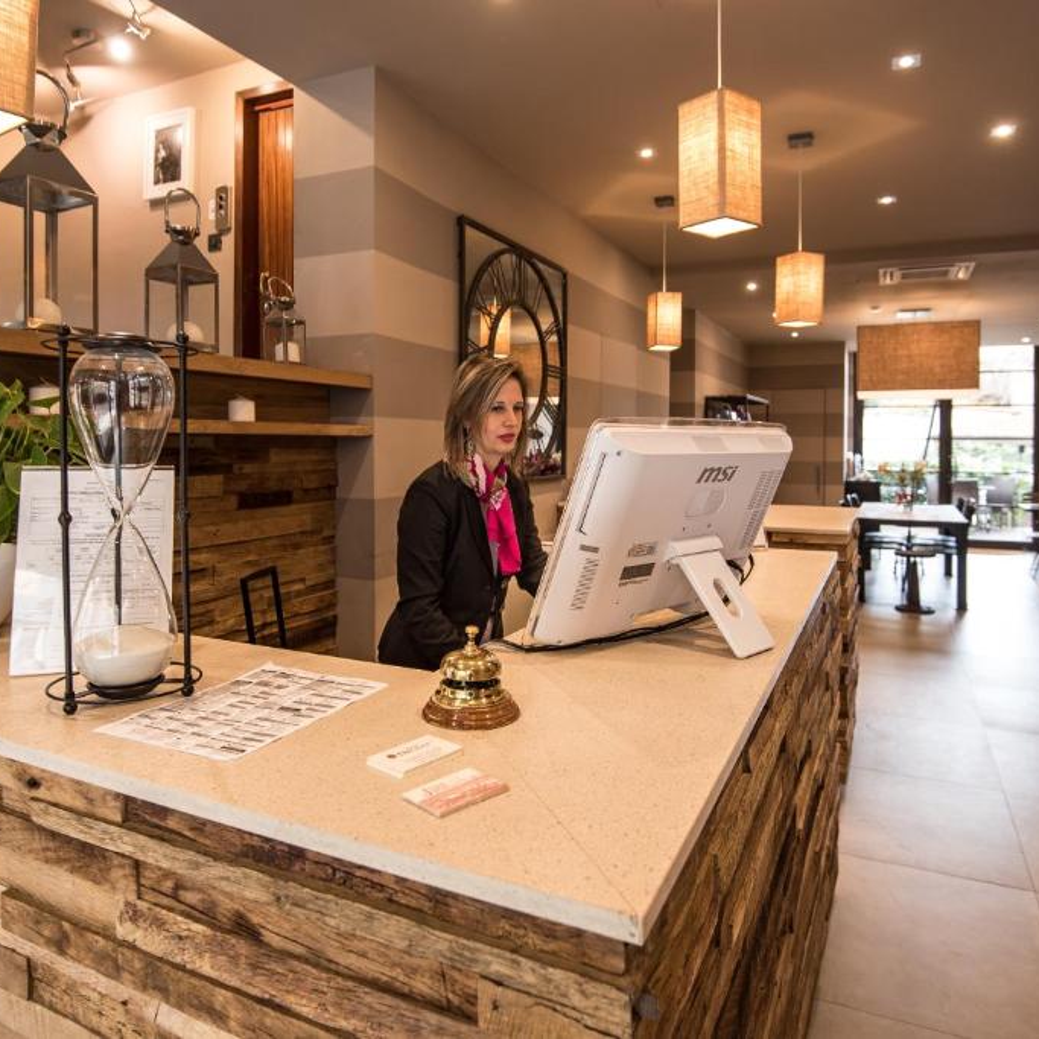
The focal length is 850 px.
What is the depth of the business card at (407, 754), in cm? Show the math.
Endpoints: (376, 770), (448, 740)
True span ≈ 8.8 cm
Span in the image = √((448 − 376)² + (770 − 740)²) = 78 px
Distance from the camera = focal length × true span ÷ span in the image = 850 × 8.8 ÷ 78 = 95.9 cm
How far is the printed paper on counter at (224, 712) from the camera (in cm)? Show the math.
Endpoints: (99, 732), (383, 683)
True span ≈ 37.5 cm
Span in the image = √((383 − 99)² + (732 − 683)²) = 288 px
Distance from the camera = focal length × true span ÷ span in the image = 850 × 37.5 ÷ 288 = 110.7 cm
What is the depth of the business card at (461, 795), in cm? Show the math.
Endpoints: (402, 797), (508, 786)
True span ≈ 10.6 cm
Span in the image = √((508 − 402)² + (797 − 786)²) = 107 px
Distance from the camera = focal length × true span ÷ span in the image = 850 × 10.6 ÷ 107 = 84.2 cm
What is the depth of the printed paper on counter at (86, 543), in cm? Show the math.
Endpoints: (51, 466), (51, 675)
True span ≈ 30.3 cm
Span in the image = 675 − 466 = 209 px
Distance from the camera = focal length × true span ÷ span in the image = 850 × 30.3 ÷ 209 = 123.2 cm
